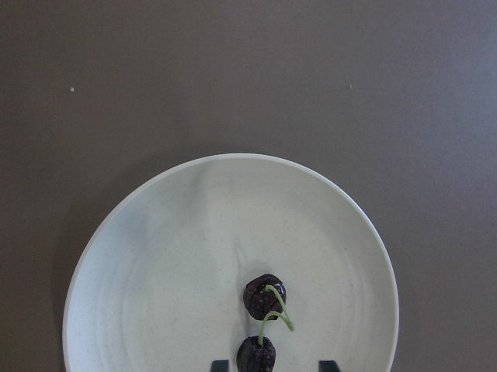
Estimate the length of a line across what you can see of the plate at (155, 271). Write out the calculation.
Physical size ≈ 18.4 cm
Opposite edges: (78, 262), (390, 262)
Size in the image = 390 - 78 = 312 px
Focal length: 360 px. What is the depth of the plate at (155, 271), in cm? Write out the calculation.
Distance = focal length * physical size / size in the image = 360 * 18.4 / 312 = 21.2 cm
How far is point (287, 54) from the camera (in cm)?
25.2
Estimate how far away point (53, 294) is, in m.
0.217
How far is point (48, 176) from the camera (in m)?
0.220
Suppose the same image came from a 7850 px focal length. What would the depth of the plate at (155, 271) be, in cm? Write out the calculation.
Distance = focal length * physical size / size in the image = 7850 * 18.4 / 312 = 462.9 cm
